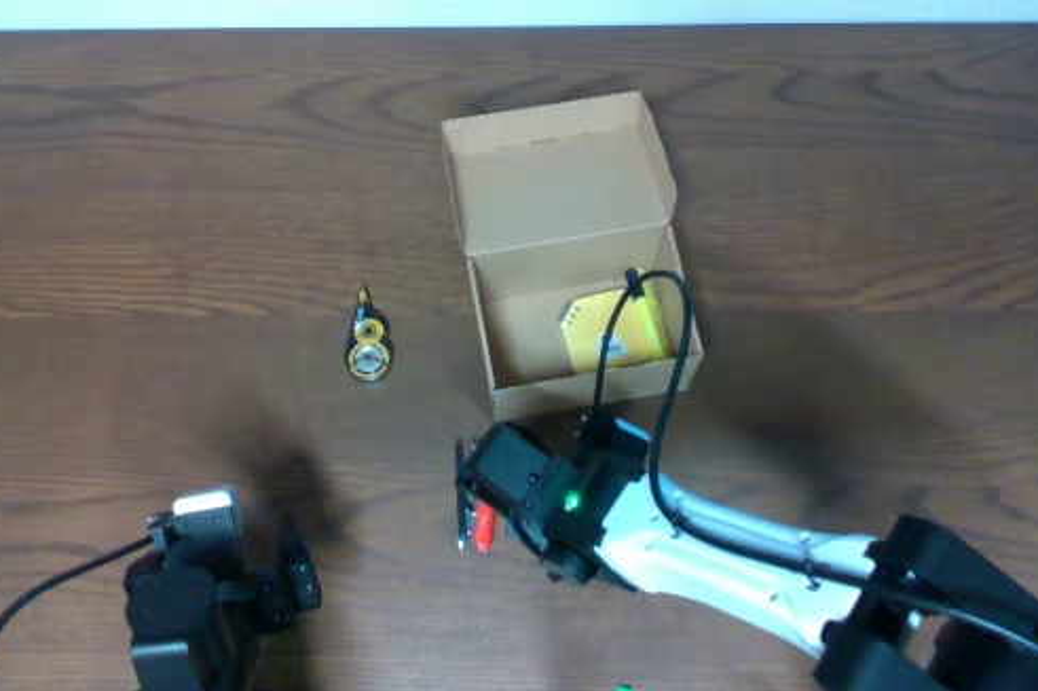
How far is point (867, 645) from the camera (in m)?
0.432
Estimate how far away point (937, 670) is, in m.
0.470
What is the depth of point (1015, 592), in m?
0.451
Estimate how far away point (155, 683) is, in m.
0.594
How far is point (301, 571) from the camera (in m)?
0.752
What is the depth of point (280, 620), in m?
0.749
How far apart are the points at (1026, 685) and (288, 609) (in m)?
0.512
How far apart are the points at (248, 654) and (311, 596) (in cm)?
8.9
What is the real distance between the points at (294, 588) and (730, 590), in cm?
38.7
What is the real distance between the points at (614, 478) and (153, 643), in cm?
29.9
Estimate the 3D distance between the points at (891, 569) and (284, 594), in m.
0.456
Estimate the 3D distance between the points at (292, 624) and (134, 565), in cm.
12.8
